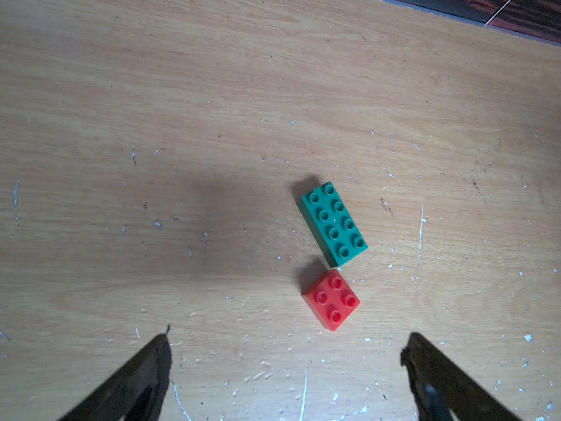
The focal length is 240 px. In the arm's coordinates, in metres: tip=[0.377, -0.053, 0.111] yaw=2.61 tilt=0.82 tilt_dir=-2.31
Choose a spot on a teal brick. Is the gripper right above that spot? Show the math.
Teal brick: pixel (334, 224)
Spot straight below the gripper: (253, 319)
Offset right in the picture ≈ 0.065 m
Offset up in the picture ≈ 0.072 m
Picture right, in the arm's axes = (cos(yaw), sin(yaw)) = (cos(2.61), sin(2.61)) = (-0.862, 0.507)
Picture up, in the arm's axes = (-sin(yaw), cos(yaw)) = (-0.507, -0.862)
Move = offset right × picture right + offset up × picture up = 0.065 × (-0.862, 0.507) + 0.072 × (-0.507, -0.862) = (-0.093, -0.029) m
Goal = tip + move = (0.377, -0.053) + (-0.093, -0.029) = (0.284, -0.082) m
Length of the move = √((-0.093)² + (-0.029)²) = 0.097 m
Lined up (within 0.02 m)? 0.097 ≥ 0.02, so no
